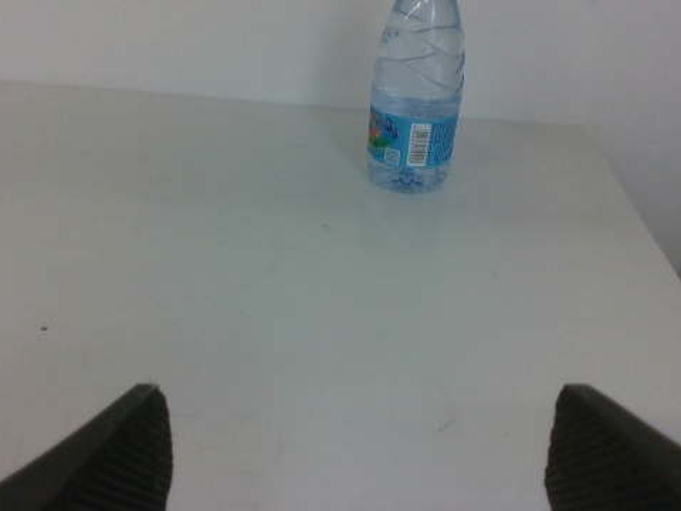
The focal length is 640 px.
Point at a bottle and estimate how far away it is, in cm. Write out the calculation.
Location: (417, 84)
Edges: (371, 92), (461, 98)
Size in pixels = sqrt((461 - 371)**2 + (98 - 92)**2) = 90 px
Physical size ~ 6.3 cm
Depth = focal length * physical size / size in pixels = 640 * 6.3 / 90 = 44.8 cm
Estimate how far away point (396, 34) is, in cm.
43.4
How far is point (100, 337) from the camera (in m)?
0.33
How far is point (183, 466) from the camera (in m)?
0.27
